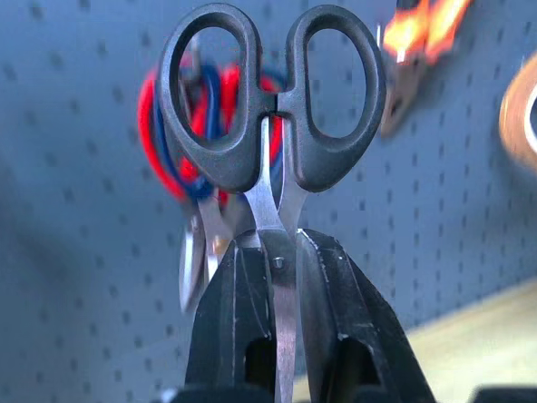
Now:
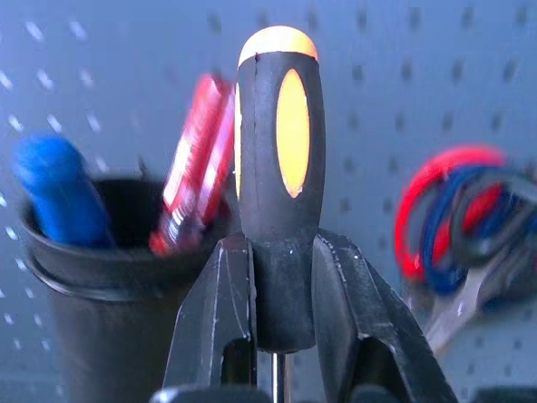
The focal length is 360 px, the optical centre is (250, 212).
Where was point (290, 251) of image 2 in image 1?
moved
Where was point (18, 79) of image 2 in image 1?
out of view
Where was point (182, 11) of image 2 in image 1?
out of view
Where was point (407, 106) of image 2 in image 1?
[96, 34]
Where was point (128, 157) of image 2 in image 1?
out of view
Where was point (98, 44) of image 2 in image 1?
out of view
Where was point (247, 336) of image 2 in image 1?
on the gripper
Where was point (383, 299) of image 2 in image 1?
on the gripper
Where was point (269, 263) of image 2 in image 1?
moved
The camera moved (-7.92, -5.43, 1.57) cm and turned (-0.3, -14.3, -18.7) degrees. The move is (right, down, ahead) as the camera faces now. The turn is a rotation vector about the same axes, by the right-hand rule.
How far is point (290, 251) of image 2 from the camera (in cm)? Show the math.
Match in image 1: it moved, so can't triangulate
Depth ≈ 9.1 cm
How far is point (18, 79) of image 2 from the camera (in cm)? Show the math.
Match in image 1: out of view, so can't triangulate
Depth ≈ 19.7 cm
